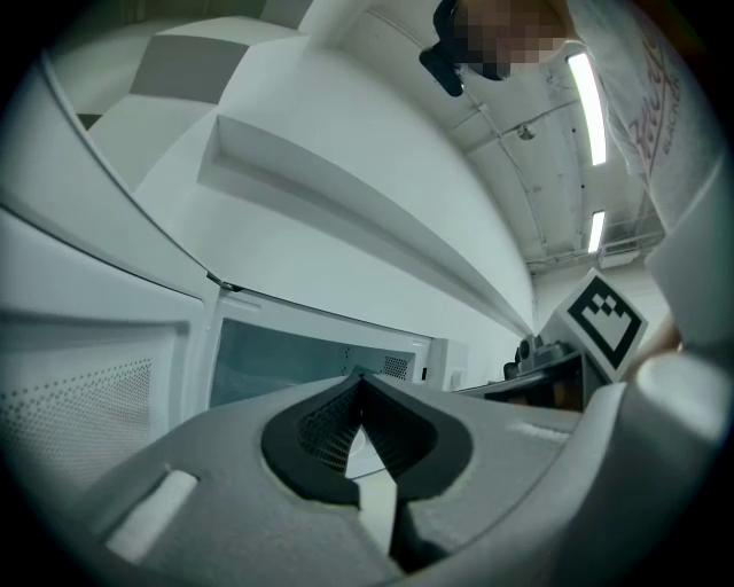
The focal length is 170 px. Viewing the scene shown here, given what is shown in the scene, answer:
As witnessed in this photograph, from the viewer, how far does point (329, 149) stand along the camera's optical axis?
468 millimetres

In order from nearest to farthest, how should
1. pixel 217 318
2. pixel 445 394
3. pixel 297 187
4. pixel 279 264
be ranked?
pixel 445 394
pixel 217 318
pixel 279 264
pixel 297 187

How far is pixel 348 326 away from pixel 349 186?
21.04 inches

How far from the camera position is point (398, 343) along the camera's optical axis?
260mm

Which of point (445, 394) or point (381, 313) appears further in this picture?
point (381, 313)

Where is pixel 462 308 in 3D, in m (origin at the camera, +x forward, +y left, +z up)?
(1.087, -0.692, -0.127)

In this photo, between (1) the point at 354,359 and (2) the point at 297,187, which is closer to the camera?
(1) the point at 354,359

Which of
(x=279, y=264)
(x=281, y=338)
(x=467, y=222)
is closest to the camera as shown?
(x=281, y=338)

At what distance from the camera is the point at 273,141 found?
392mm

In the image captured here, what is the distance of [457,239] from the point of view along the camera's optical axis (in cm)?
84.3

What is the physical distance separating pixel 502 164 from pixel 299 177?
248.4 centimetres

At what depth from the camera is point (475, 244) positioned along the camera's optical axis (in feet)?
3.310

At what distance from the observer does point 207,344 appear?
12.5 cm

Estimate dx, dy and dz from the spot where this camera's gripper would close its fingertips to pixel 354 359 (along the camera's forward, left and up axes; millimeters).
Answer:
(316, 26, -124)

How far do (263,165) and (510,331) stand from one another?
2949mm

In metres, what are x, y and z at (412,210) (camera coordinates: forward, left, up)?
(0.646, -0.203, 0.324)

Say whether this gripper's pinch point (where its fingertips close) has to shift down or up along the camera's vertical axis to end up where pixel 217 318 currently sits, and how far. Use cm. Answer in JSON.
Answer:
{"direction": "up", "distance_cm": 2.7}

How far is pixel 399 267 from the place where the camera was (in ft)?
2.577

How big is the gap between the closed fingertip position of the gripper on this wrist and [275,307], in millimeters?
119

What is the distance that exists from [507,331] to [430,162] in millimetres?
2121

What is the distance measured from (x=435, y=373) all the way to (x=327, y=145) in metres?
0.699

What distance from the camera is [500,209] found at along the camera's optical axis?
80.20 inches

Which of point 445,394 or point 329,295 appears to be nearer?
point 445,394

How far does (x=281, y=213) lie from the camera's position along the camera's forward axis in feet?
1.703

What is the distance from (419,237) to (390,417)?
808mm

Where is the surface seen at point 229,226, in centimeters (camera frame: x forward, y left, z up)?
(42.5, 39.2, 19.1)

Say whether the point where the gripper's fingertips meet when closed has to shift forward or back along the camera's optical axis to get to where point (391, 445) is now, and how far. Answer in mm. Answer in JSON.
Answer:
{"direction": "back", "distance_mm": 40}
